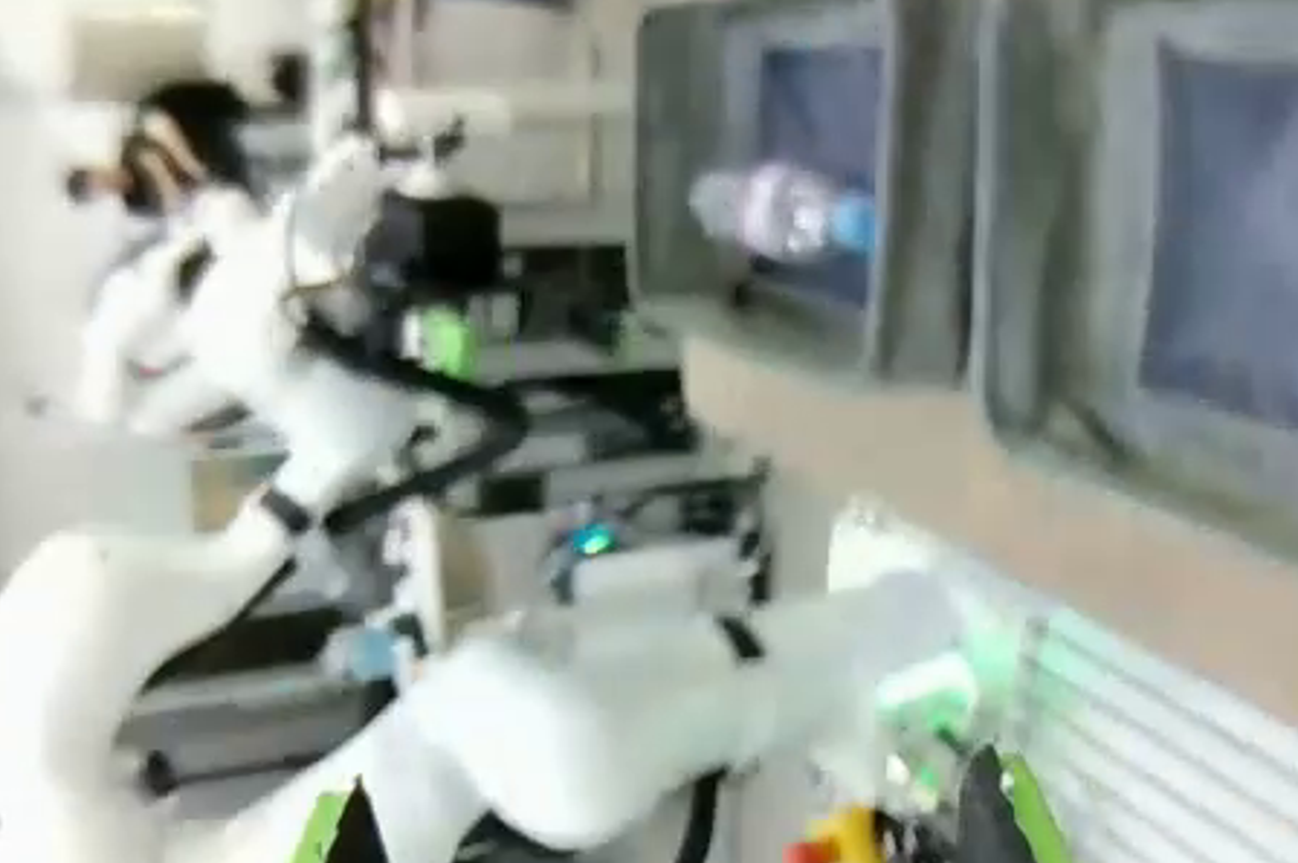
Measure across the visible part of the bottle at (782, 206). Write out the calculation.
Real size ~ 6.3 cm
Endpoints: (782, 163), (782, 262)
Size in pixels = 262 - 163 = 99 px
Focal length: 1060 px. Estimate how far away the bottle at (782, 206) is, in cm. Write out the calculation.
Depth = focal length * real size / size in pixels = 1060 * 6.3 / 99 = 67.5 cm
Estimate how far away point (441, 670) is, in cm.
74.8
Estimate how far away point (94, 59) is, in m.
4.420
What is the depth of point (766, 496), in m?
2.643
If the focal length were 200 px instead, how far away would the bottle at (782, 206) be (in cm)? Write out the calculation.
Depth = focal length * real size / size in pixels = 200 * 6.3 / 99 = 12.7 cm
